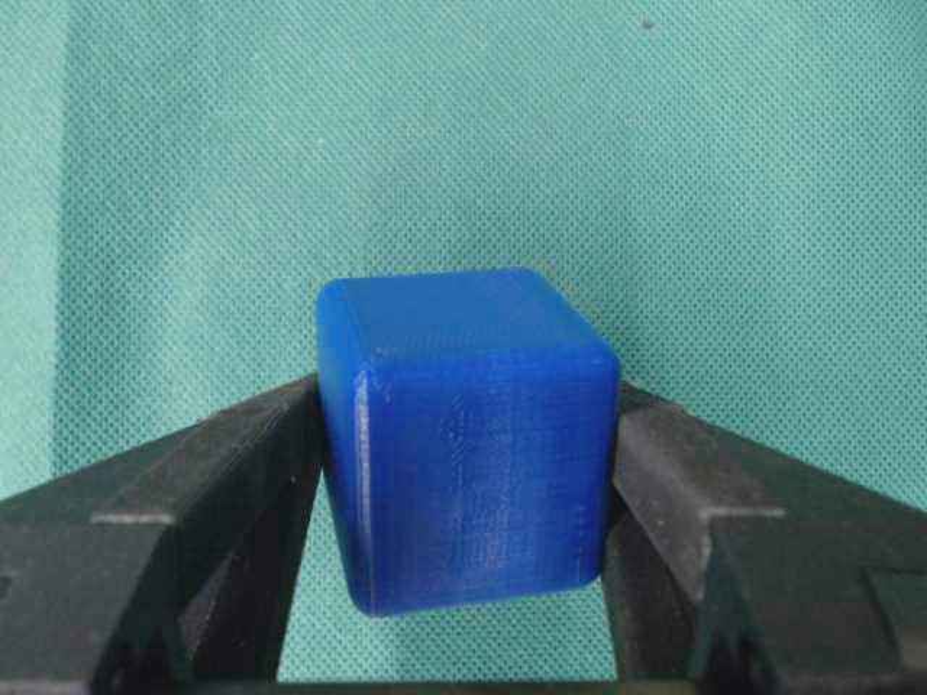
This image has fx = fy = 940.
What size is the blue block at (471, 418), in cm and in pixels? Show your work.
Physical size ≈ 5.3 cm
Opposite edges: (460, 272), (486, 603)
Size in pixels = √((486 - 460)² + (603 - 272)²) = 332 px
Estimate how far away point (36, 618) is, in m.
0.078
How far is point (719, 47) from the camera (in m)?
0.200
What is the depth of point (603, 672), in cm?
18.8
